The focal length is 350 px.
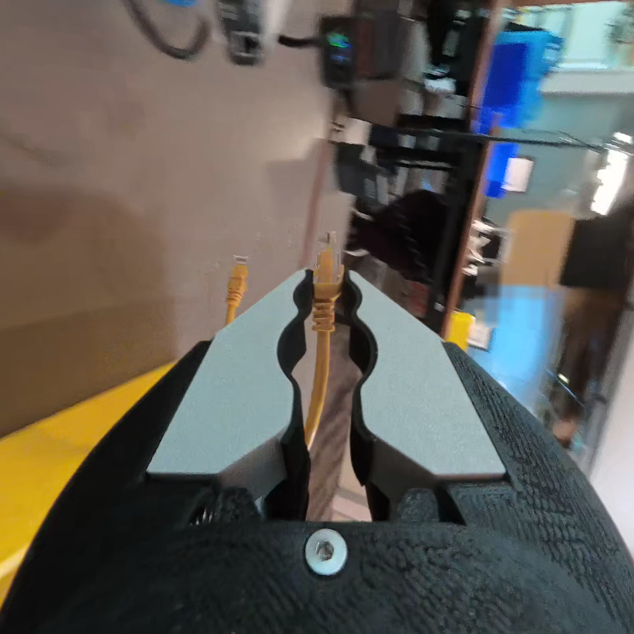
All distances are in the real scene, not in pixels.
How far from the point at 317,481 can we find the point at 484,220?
9.381 feet

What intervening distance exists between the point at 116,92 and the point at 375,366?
26.0cm

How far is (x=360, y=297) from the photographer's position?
0.376ft

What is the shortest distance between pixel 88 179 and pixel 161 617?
260 mm

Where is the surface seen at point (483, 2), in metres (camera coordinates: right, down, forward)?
(0.764, -1.435, 1.548)

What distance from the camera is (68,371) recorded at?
0.255m

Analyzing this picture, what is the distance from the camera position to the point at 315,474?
135.53 inches

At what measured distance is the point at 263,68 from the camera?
0.358 metres

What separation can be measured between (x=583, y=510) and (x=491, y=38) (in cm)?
203.8

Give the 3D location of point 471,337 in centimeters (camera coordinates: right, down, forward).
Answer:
(110.7, 14.8, 249.5)

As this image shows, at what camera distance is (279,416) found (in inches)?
2.99

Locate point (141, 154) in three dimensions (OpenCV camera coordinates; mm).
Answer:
(-128, -119, 261)

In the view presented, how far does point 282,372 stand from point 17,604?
5.5 centimetres

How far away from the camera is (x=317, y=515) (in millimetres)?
3782

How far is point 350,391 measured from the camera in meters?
3.996

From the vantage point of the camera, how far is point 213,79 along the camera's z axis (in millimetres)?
304

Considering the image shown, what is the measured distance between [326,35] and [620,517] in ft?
15.198

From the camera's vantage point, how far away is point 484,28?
1.558 metres
